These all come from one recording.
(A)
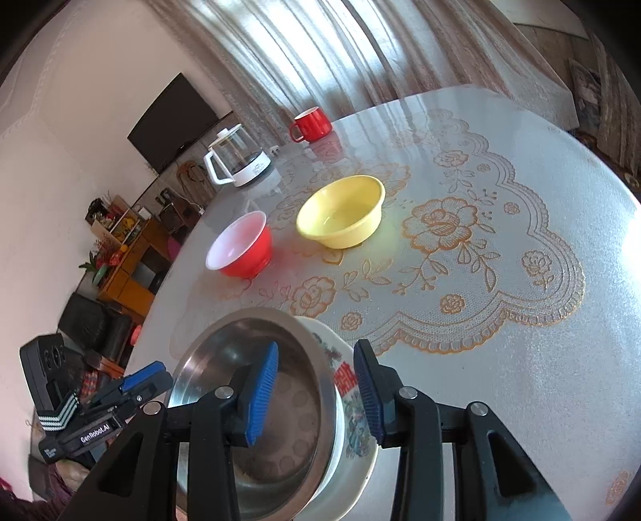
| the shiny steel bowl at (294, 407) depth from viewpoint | 180 mm. |
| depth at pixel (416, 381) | 163 mm. |
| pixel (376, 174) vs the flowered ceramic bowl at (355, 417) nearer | The flowered ceramic bowl at (355, 417). |
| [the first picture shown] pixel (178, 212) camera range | 2288 mm. |
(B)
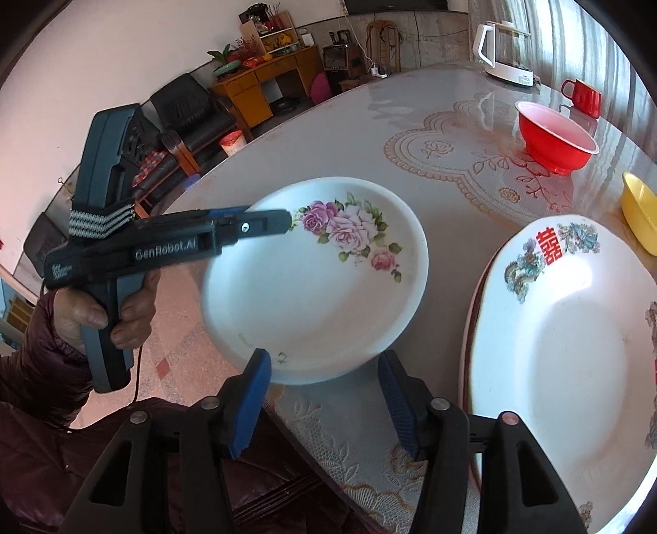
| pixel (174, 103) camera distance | 1678 mm. |
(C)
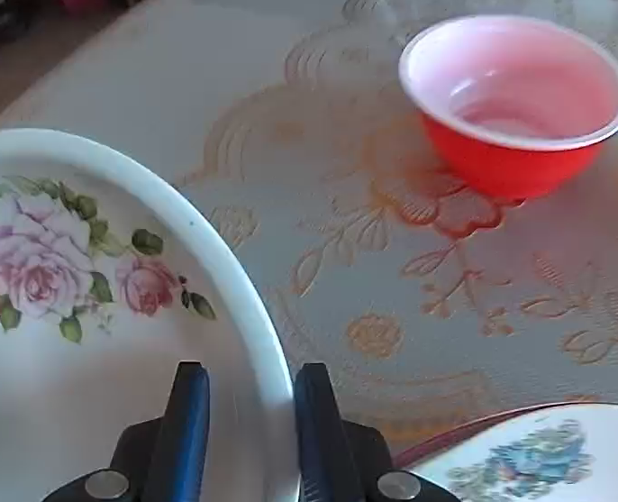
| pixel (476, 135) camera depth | 214 mm. |
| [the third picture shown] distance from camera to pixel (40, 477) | 132 mm. |
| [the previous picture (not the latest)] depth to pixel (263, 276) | 181 mm. |
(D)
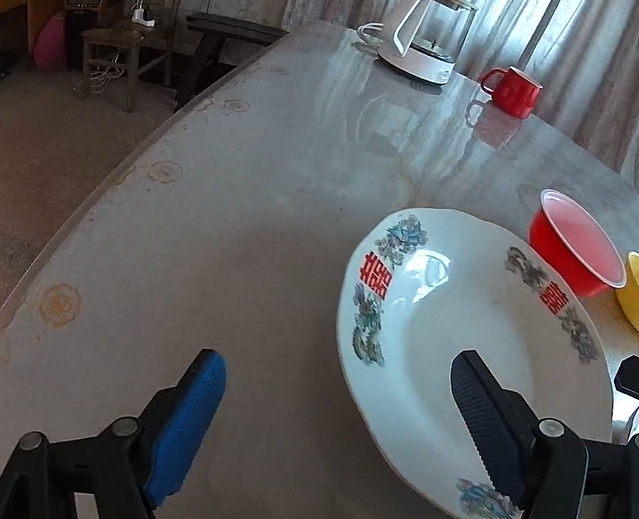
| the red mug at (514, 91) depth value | 558 mm. |
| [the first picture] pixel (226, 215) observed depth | 590 mm. |
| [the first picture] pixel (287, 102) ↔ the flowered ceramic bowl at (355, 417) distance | 1915 mm. |
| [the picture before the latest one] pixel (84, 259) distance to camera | 134 mm. |
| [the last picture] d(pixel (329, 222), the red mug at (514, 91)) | 565 mm. |
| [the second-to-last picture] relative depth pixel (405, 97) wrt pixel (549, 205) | 68 mm. |
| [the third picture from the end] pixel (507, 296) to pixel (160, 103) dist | 2914 mm. |
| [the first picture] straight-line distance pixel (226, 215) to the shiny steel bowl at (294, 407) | 533 mm. |
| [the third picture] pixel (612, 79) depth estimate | 231 mm. |
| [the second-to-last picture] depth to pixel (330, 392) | 105 mm. |
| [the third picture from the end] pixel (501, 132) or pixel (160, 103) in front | Pixel (501, 132). |
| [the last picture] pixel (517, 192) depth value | 370 mm. |
